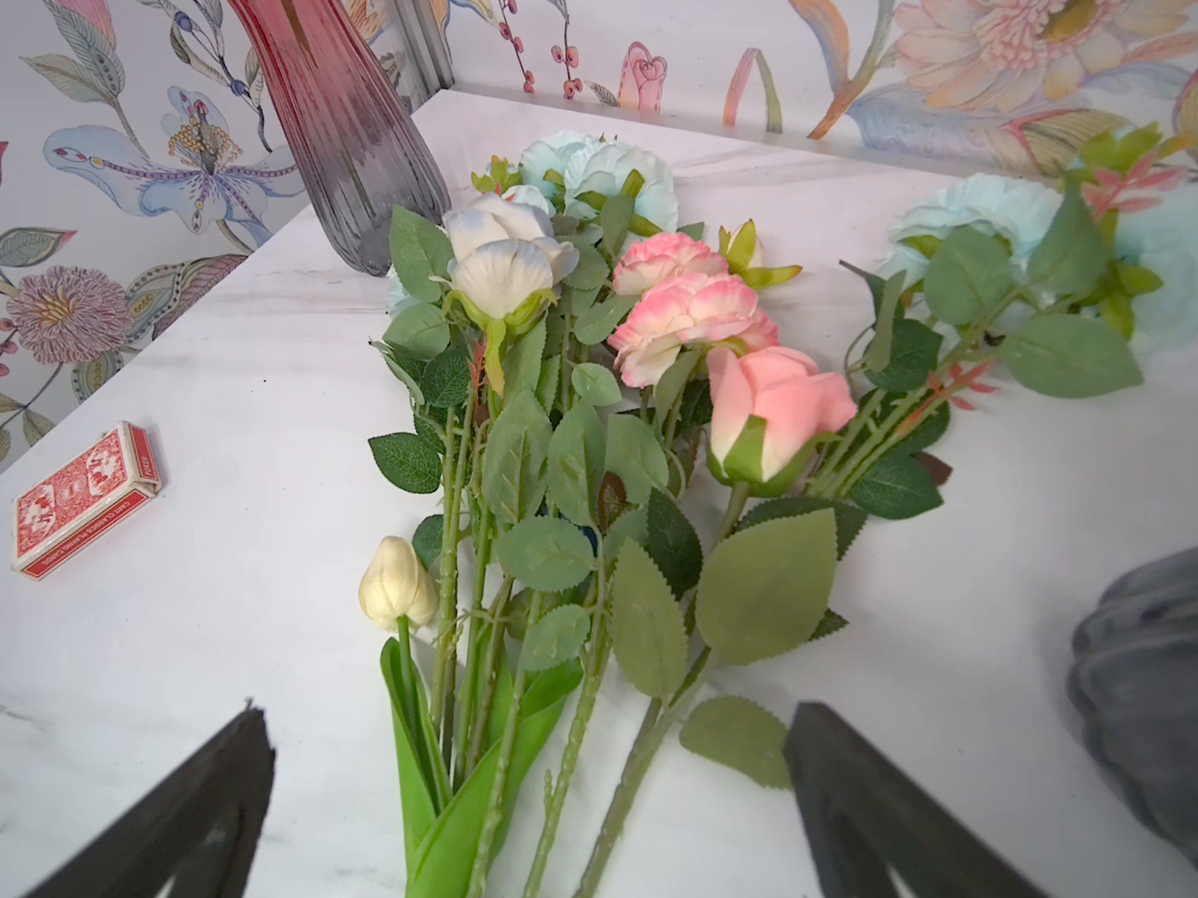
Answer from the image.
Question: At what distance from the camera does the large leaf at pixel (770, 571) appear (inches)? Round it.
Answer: Maybe 8 inches.

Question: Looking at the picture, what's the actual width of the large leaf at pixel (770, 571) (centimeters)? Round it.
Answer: Just about 5 centimeters.

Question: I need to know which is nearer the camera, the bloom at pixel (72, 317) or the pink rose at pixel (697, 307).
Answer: Should be the pink rose.

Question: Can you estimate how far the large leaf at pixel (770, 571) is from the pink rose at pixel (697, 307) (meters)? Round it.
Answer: About 0.11 meters, straight-line.

